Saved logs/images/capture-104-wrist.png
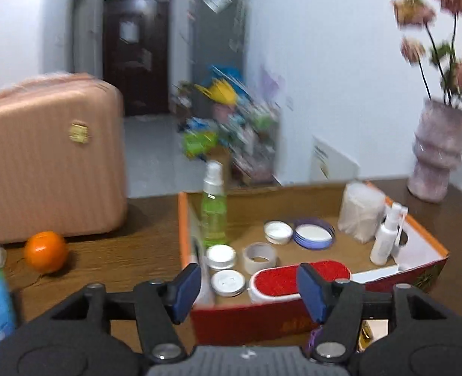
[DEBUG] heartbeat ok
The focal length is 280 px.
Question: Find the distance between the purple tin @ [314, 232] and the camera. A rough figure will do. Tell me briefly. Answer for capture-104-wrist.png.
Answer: That's 43 centimeters.

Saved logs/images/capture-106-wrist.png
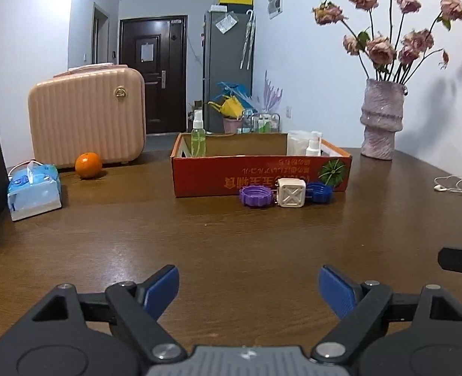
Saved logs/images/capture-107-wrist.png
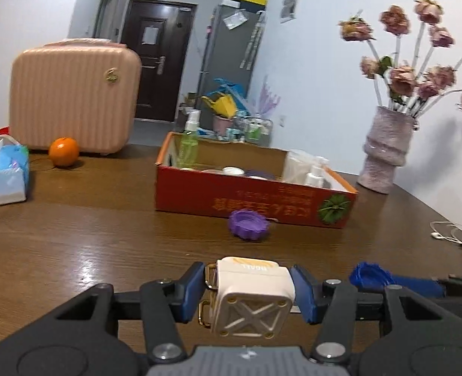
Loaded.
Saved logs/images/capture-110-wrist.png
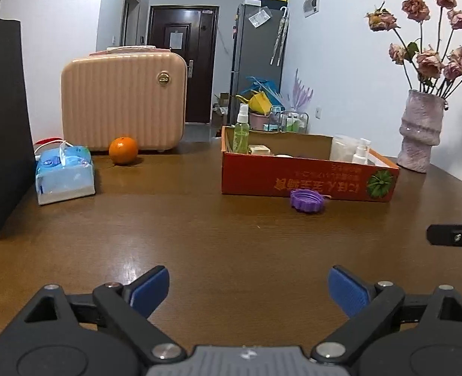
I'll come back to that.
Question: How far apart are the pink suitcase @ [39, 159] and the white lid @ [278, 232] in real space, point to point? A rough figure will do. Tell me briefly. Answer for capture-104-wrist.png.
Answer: About 38 centimeters, straight-line.

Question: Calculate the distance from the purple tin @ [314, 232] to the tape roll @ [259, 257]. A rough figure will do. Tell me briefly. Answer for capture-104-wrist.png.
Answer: About 11 centimeters, straight-line.

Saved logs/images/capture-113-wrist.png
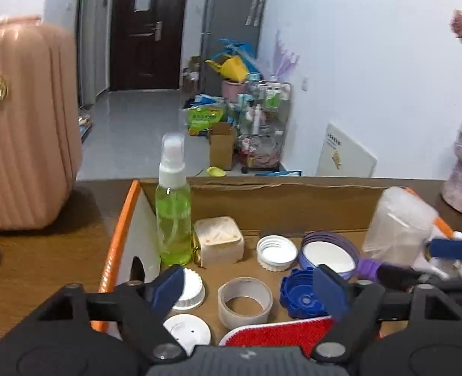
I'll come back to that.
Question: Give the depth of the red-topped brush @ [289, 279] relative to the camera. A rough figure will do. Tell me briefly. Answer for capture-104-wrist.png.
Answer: The red-topped brush @ [289, 279] sits about 31 centimeters away.

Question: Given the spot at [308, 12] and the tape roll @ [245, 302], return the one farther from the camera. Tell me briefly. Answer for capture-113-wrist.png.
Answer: The spot at [308, 12] lies farther out.

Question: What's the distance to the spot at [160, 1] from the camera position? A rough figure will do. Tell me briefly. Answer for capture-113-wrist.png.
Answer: Approximately 351 centimeters.

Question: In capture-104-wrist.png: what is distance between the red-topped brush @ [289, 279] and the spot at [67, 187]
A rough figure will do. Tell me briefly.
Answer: Around 33 centimeters.

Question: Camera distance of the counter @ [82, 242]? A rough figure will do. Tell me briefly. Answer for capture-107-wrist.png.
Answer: The camera is 30 centimeters from the counter @ [82, 242].

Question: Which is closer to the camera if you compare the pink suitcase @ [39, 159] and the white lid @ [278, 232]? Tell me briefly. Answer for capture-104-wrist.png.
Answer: The pink suitcase is closest.

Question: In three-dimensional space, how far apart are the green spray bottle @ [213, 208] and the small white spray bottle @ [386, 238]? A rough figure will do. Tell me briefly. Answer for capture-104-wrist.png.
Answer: ~25 centimeters

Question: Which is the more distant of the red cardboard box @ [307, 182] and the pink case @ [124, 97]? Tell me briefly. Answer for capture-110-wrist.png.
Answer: The pink case, by depth.

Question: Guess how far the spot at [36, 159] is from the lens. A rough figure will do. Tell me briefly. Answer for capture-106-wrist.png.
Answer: 59 centimeters, roughly.

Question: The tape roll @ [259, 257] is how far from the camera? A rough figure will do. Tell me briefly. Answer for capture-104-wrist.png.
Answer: Its depth is about 38 centimeters.

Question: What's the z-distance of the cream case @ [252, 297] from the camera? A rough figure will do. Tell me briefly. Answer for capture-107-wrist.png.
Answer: Approximately 12 centimeters.

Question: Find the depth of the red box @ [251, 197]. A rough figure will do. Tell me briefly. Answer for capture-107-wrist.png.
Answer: The camera is 42 centimeters from the red box @ [251, 197].

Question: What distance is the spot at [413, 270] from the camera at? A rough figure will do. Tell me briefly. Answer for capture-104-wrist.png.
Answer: I'd estimate 26 centimeters.

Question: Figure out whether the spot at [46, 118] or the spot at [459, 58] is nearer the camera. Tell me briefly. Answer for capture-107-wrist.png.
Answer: The spot at [46, 118], I think.

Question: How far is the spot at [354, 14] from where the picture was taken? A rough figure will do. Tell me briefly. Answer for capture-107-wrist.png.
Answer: 118 centimeters from the camera.

